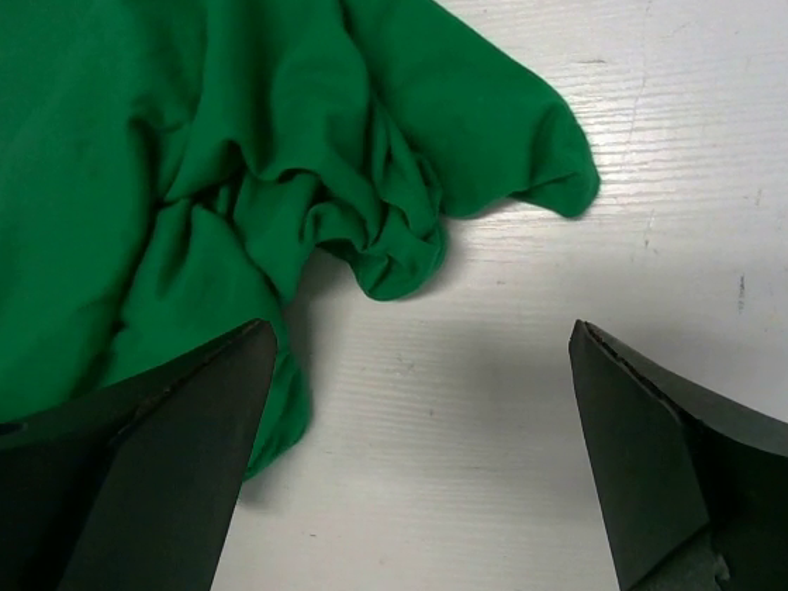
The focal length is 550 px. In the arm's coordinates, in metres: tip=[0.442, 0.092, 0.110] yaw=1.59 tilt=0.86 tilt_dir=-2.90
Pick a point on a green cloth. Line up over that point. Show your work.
Green cloth: at (227, 102)
Going straight down, the gripper lands at: (484, 299)
Gap right in the picture ≈ -0.084 m
Gap up in the picture ≈ 0.075 m
Picture right, in the arm's axes = (cos(yaw), sin(yaw)) = (cos(1.59), sin(1.59)) = (-0.019, 1.000)
Picture up, in the arm's axes = (-sin(yaw), cos(yaw)) = (-1.000, -0.019)
Move = gap right × picture right + gap up × picture up = -0.084 × (-0.019, 1.000) + 0.075 × (-1.000, -0.019) = (-0.073, -0.085) m
Target = tip + move = (0.442, 0.092) + (-0.073, -0.085) = (0.369, 0.007) m
Length of the move = √((-0.073)² + (-0.085)²) = 0.112 m
Lined up before moving (within 0.02 m)? 0.112 ≥ 0.02, so no
